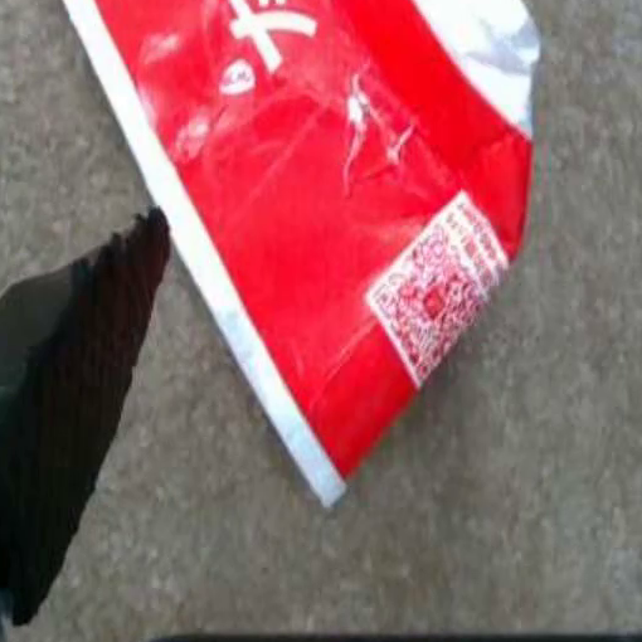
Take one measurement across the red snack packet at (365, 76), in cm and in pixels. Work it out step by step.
Actual size ≈ 10.1 cm
Edges: (144, 178), (524, 4)
Apparent size = √((524 − 144)² + (178 − 4)²) = 418 px
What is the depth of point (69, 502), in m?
0.086
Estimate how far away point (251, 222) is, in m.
0.161
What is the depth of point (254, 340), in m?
0.154
